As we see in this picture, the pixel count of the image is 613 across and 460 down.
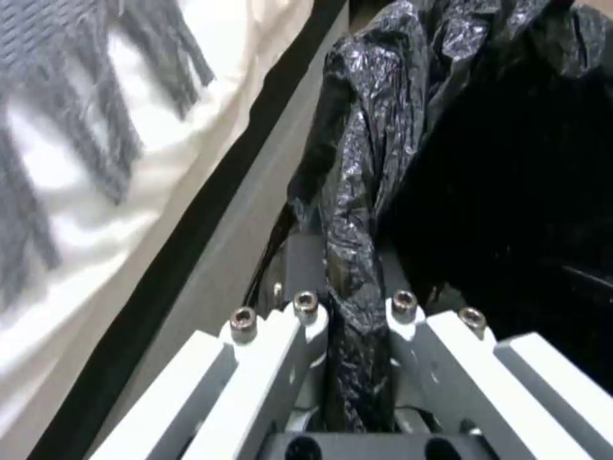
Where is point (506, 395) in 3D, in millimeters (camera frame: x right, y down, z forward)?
(41, 25, 63)

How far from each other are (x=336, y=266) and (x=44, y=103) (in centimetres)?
24.9

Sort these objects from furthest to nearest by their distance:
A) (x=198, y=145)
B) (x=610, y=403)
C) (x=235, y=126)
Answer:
(x=235, y=126)
(x=198, y=145)
(x=610, y=403)

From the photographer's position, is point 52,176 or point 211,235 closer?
point 52,176

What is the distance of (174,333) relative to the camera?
0.417 metres

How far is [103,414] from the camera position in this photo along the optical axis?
336mm

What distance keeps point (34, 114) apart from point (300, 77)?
1.807 feet

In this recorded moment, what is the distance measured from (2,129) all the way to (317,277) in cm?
23.6

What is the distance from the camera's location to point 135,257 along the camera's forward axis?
0.307 meters

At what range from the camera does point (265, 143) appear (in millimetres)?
586

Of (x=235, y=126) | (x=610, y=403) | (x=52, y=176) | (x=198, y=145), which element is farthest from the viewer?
(x=235, y=126)

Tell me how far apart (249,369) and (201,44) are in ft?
1.123

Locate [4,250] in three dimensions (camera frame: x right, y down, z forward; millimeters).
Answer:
(-196, 10, 200)

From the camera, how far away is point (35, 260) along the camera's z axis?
0.724 ft

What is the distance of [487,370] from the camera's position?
6.8cm

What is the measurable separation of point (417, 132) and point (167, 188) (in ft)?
0.935

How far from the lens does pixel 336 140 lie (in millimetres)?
122

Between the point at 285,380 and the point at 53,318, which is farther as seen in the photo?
the point at 53,318

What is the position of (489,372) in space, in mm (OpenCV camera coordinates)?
(40, 23, 68)

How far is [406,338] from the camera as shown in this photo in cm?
8.8

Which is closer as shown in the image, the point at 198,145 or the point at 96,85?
the point at 96,85

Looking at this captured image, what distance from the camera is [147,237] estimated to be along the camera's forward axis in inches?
12.47

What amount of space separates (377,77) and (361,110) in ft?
0.040
